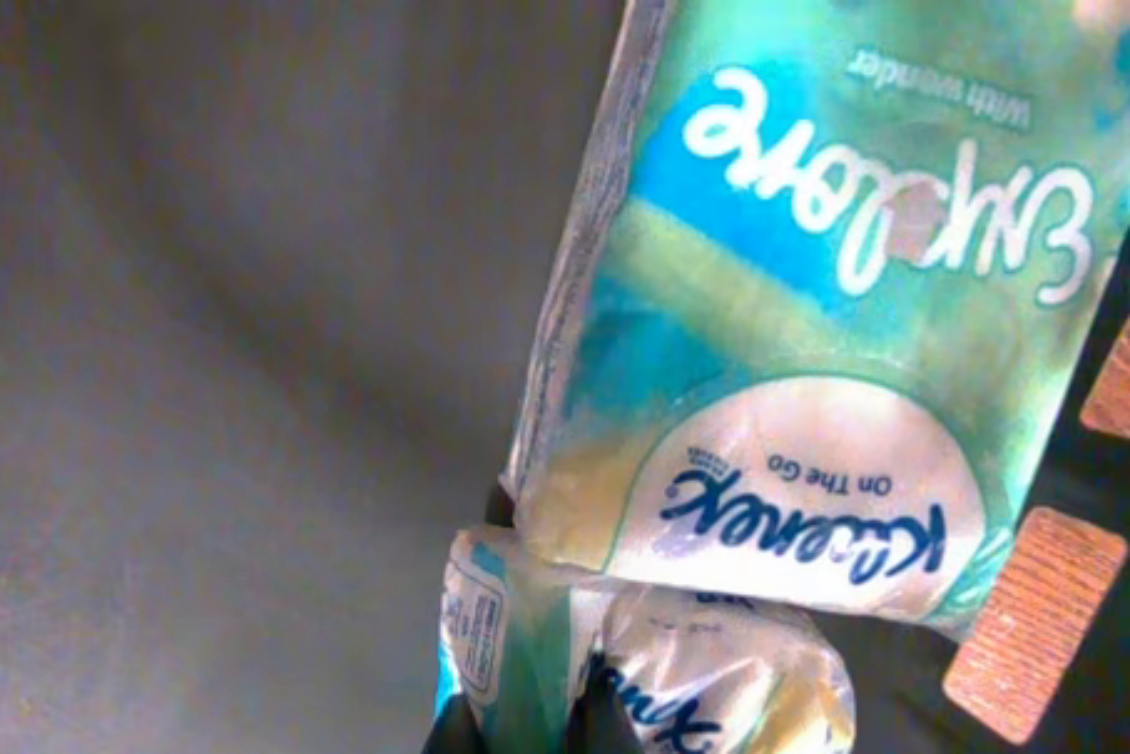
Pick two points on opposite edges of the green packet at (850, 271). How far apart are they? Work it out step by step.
Actual size ≈ 5.9 cm
Endpoints: (578, 194), (1083, 338)
Apparent size = √((1083 − 578)² + (338 − 194)²) = 525 px
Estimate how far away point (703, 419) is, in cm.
8.3
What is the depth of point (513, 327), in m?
0.124
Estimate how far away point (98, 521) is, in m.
0.119
